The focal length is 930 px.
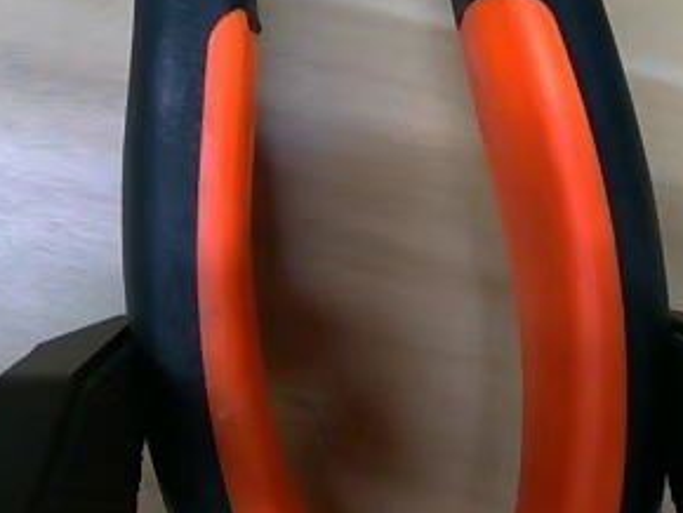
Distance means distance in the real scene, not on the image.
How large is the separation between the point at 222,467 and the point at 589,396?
0.114 feet

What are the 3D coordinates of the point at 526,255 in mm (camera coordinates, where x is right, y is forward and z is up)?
(18, 93, 0)

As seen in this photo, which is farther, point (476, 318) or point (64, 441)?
point (476, 318)

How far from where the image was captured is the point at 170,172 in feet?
0.282

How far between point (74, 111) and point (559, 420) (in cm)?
6.9

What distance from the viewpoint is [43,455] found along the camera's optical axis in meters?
0.068

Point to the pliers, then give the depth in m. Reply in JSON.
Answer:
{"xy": [559, 281], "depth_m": 0.090}

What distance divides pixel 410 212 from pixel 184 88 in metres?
0.041

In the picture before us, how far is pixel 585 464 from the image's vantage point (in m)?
0.088

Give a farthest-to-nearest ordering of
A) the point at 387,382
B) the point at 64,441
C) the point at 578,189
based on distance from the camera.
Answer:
the point at 387,382, the point at 578,189, the point at 64,441

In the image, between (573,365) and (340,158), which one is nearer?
(573,365)

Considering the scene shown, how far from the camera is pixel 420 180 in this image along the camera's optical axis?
0.119 metres

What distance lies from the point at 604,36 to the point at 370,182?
0.035m

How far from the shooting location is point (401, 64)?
0.122 m

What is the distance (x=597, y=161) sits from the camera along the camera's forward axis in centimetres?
9.1

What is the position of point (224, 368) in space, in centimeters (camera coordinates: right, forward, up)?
(-1.1, 8.6, -1.0)

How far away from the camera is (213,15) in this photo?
0.089m

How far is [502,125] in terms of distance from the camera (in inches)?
3.73
